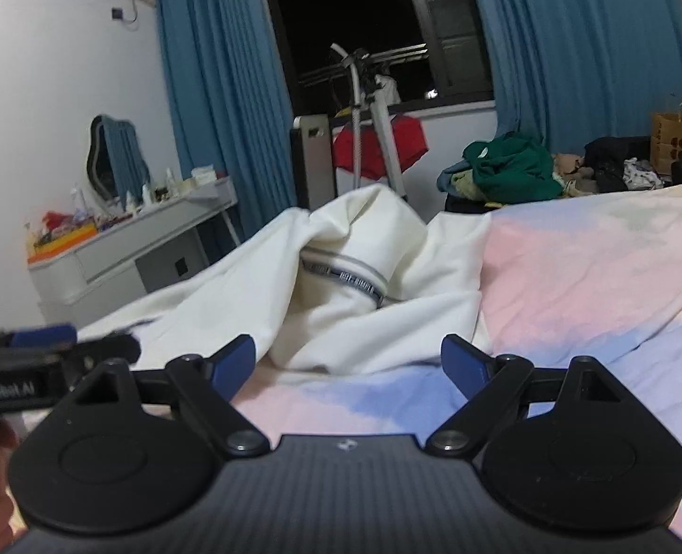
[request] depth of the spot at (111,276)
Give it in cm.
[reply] Estimated at 121.6cm.
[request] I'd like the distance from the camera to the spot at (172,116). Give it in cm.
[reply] 200.7cm from the camera.
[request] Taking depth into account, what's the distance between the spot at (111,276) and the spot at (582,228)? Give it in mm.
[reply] I'd say 1537mm.
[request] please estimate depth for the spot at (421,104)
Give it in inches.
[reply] About 66.4in from the camera.
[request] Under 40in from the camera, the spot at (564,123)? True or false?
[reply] False.
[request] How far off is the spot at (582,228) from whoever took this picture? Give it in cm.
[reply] It's about 51.2cm away.
